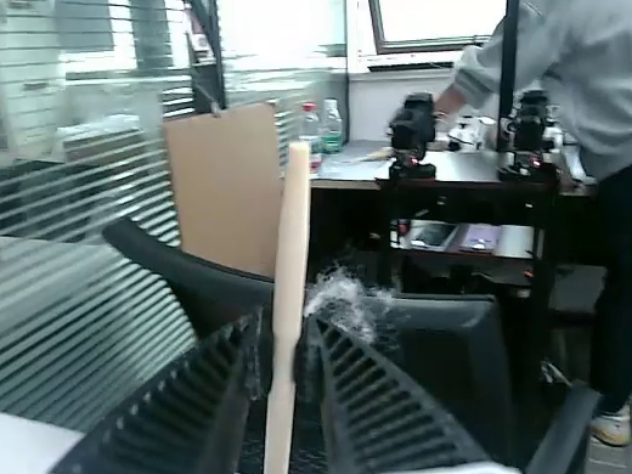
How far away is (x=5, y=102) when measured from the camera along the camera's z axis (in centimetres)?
79.7

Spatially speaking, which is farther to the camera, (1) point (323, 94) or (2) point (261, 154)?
(1) point (323, 94)

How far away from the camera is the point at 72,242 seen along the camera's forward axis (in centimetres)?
91.0

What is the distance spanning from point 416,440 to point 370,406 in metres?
0.011

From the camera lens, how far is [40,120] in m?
0.855

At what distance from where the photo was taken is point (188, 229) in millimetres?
935

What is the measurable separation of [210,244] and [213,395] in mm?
905

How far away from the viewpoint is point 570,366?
184.5 cm

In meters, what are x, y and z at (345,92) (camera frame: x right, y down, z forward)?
(0.128, -0.625, 2.401)

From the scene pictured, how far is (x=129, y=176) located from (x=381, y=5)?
65.73 inches

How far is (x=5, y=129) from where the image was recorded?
0.798 metres

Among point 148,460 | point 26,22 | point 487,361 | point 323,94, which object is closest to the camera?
point 148,460

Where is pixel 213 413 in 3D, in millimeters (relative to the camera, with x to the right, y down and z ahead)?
(-18, 30, 94)

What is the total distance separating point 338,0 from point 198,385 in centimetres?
228.9

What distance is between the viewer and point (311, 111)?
6.511 ft

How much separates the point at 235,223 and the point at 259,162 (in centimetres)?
15.6

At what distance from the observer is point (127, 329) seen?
1019 mm

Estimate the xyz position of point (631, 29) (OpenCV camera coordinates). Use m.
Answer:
(0.649, -0.427, 1.168)

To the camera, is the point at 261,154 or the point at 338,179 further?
the point at 338,179

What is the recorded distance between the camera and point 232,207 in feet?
3.435

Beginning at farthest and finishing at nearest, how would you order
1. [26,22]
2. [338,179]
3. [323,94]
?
[323,94]
[338,179]
[26,22]

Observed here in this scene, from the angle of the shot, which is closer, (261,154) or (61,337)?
(61,337)

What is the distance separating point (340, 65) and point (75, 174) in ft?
5.146
